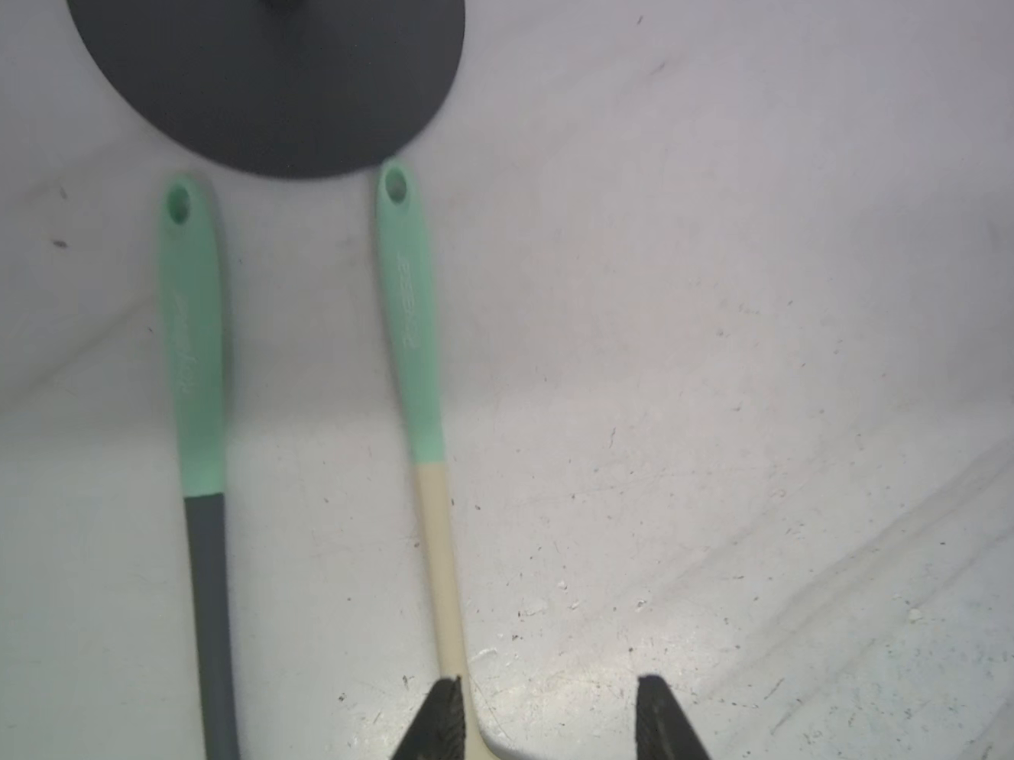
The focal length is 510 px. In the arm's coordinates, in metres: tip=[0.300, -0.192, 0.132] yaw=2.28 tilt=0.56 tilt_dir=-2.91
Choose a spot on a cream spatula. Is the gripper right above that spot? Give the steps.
Cream spatula: pixel (435, 567)
Going straight down, the gripper lands at: (464, 548)
Gap right in the image ≈ -0.012 m
Gap up in the image ≈ -0.006 m
Image right, in the arm's axes = (cos(yaw), sin(yaw)) = (cos(2.28), sin(2.28)) = (-0.651, 0.759)
Image up, in the arm's axes = (-sin(yaw), cos(yaw)) = (-0.759, -0.651)
Move = gap right × image right + gap up × image up = -0.012 × (-0.651, 0.759) + (-0.006) × (-0.759, -0.651) = (0.012, -0.005) m
Target = tip + move = (0.300, -0.192) + (0.012, -0.005) = (0.312, -0.197) m
Length of the move = √(0.012² + (-0.005)²) = 0.013 m
Lined up (within 0.02 m)? 0.013 < 0.02, so yes
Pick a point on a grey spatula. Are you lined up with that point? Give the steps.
Grey spatula: pixel (205, 567)
Going straight down, the gripper lands at: (464, 548)
Gap right in the image ≈ -0.092 m
Gap up in the image ≈ 0.001 m
Image right, in the arm's axes = (cos(yaw), sin(yaw)) = (cos(2.28), sin(2.28)) = (-0.651, 0.759)
Image up, in the arm's axes = (-sin(yaw), cos(yaw)) = (-0.759, -0.651)
Move = gap right × image right + gap up × image up = -0.092 × (-0.651, 0.759) + 0.001 × (-0.759, -0.651) = (0.059, -0.070) m
Target = tip + move = (0.300, -0.192) + (0.059, -0.070) = (0.359, -0.262) m
Length of the move = √(0.059² + (-0.070)²) = 0.092 m
Lined up (within 0.02 m)? 0.092 ≥ 0.02, so no
